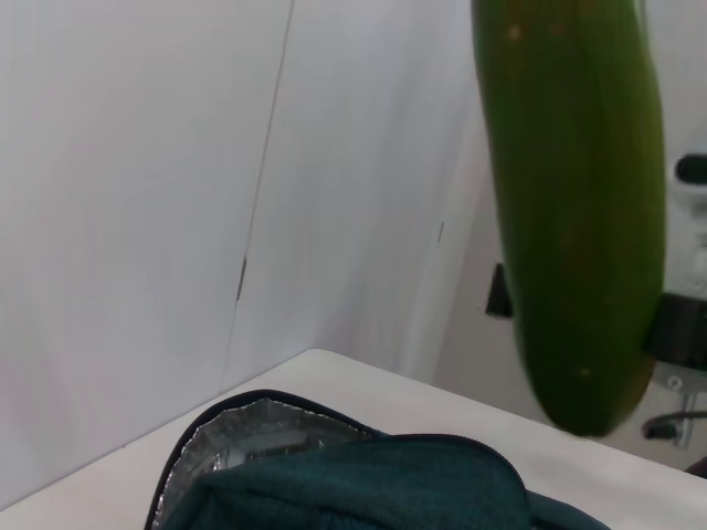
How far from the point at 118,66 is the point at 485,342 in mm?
1319

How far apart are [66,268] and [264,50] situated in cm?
24.2

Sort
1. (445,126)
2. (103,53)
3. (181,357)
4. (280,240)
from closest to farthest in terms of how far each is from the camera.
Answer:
1. (103,53)
2. (181,357)
3. (280,240)
4. (445,126)

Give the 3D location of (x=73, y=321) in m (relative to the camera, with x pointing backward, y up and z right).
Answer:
(-0.435, -0.035, -0.175)

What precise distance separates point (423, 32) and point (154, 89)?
521 millimetres

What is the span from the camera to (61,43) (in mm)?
363

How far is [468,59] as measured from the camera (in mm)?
1101

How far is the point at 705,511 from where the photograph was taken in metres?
0.67

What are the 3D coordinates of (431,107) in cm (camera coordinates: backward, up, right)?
(-99.3, 23.7, 12.5)

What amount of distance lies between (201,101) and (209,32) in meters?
0.05

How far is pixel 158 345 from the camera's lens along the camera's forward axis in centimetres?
53.1

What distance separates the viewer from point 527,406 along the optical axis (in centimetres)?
159.1

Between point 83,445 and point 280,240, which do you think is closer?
point 83,445

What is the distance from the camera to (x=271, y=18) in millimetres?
541

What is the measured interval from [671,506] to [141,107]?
606 millimetres

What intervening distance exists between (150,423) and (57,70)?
306 millimetres

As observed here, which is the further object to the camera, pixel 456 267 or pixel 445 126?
pixel 456 267

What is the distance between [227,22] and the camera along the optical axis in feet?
1.61

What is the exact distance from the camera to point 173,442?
0.56 metres

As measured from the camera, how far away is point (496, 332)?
5.220 feet

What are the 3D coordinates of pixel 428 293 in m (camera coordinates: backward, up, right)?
(-1.344, -0.050, 0.163)

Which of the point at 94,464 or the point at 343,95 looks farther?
the point at 343,95

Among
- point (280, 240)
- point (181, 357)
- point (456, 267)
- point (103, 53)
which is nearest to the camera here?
point (103, 53)
